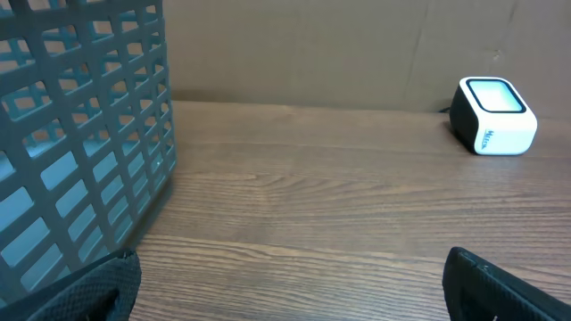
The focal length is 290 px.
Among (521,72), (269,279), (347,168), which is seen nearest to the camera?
(269,279)

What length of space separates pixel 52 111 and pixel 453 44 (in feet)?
1.957

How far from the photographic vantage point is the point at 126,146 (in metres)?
0.261

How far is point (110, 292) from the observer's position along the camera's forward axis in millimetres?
74

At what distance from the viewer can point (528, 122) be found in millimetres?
426

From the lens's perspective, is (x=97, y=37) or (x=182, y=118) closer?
(x=97, y=37)

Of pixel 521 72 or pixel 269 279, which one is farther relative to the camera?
pixel 521 72

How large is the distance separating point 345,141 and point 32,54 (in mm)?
413

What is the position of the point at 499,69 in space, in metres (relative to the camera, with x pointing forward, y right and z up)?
(0.537, 0.399, 0.173)

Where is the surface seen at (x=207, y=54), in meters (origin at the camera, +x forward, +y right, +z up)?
(0.592, -0.162, 0.219)

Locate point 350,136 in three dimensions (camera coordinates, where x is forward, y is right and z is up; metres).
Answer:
(0.503, 0.110, 0.043)

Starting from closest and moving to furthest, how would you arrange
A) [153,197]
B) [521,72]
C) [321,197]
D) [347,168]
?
1. [153,197]
2. [321,197]
3. [347,168]
4. [521,72]

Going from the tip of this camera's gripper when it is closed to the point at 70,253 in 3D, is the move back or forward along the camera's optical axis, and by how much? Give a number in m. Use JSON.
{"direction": "forward", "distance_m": 0.098}

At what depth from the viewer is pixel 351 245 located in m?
0.308

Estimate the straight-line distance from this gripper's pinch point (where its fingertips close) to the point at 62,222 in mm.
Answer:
168

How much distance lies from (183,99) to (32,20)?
0.518 meters

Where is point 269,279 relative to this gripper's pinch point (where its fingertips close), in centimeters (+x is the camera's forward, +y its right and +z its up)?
(17.9, -1.5, -7.8)

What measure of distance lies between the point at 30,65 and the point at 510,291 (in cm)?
22.3

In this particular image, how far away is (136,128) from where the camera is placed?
0.849ft

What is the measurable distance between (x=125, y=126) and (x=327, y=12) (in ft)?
1.383

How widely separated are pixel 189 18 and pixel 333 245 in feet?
1.648

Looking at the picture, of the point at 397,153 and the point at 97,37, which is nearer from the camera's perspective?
the point at 97,37

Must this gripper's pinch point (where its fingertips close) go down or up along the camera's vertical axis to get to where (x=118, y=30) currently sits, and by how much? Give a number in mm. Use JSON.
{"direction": "up", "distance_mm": 134}

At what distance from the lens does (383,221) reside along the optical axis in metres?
0.336

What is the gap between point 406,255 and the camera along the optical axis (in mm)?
297

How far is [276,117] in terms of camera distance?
1.868 ft

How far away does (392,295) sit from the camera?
261mm
